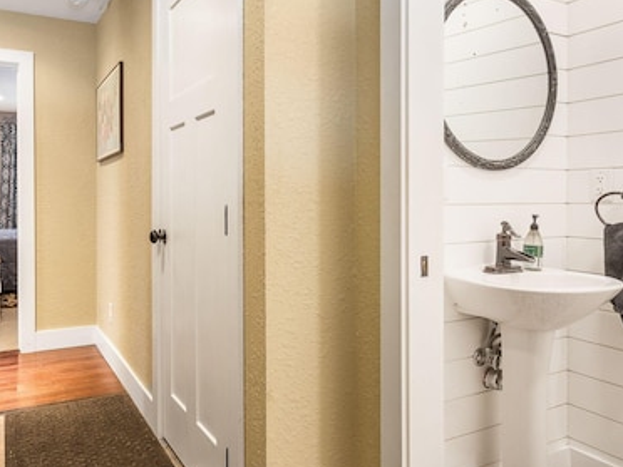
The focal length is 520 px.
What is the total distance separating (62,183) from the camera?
382cm

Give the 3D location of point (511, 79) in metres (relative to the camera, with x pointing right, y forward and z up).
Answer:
(0.75, 2.00, 0.59)

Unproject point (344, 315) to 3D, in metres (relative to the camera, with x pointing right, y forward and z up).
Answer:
(0.10, 1.65, -0.25)

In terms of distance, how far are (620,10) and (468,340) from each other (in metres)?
1.38

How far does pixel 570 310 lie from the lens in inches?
63.9

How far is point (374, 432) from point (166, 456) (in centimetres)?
114

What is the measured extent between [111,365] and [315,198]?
2.51m

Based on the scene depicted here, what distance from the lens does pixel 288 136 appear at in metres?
1.52

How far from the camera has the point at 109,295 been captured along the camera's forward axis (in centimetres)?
356

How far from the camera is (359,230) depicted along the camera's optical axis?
1636 mm

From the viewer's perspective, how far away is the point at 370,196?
1578 mm

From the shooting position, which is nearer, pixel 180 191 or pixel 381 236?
pixel 381 236

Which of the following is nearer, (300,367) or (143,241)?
(300,367)

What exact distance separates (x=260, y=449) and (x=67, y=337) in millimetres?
2891

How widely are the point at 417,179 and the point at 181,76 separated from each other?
3.98 feet

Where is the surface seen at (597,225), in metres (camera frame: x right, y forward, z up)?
(1.12, 2.13, 0.04)

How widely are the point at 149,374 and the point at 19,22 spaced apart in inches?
107

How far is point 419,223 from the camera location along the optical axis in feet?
4.79

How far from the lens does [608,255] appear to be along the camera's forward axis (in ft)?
6.60

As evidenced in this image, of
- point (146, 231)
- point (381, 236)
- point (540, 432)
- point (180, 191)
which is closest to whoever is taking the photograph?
point (381, 236)

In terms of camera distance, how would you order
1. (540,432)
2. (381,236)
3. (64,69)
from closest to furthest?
(381,236)
(540,432)
(64,69)

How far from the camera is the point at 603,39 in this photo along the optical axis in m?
2.07

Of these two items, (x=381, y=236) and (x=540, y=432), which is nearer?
(x=381, y=236)
